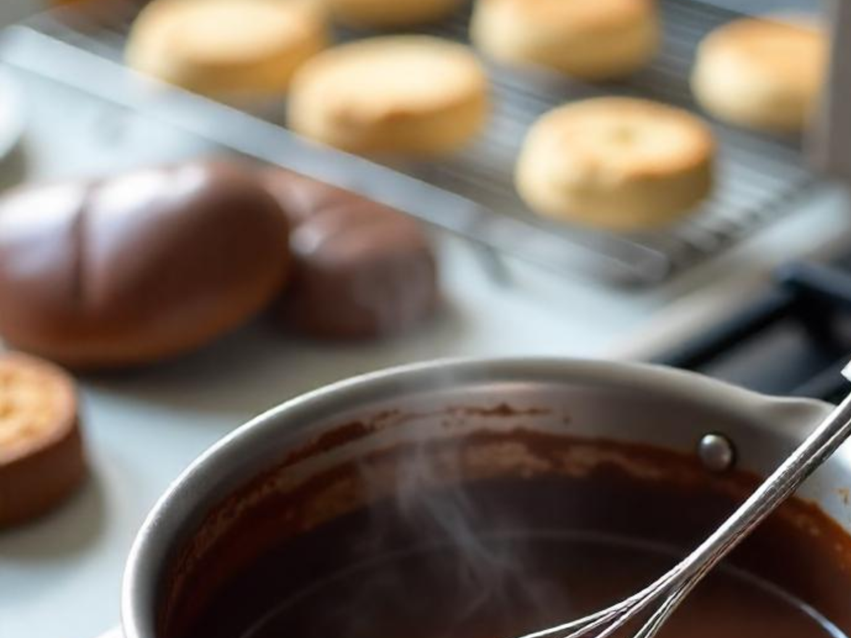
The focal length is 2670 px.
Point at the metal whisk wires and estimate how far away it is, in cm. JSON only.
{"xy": [606, 628], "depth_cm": 58.2}
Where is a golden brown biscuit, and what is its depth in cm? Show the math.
Pixel: (228, 38)
Edge pixels: (125, 45), (327, 32)
Size in pixels = √((327 − 125)² + (45 − 32)²) = 202 px
Physical size ≈ 7.1 cm
Distance = focal length × physical size ÷ size in pixels = 2670 × 7.1 ÷ 202 = 93.8 cm
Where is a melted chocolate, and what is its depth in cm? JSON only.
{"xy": [508, 581], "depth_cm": 63.9}
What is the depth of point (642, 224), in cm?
84.5
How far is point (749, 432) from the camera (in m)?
0.60
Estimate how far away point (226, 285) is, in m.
0.79
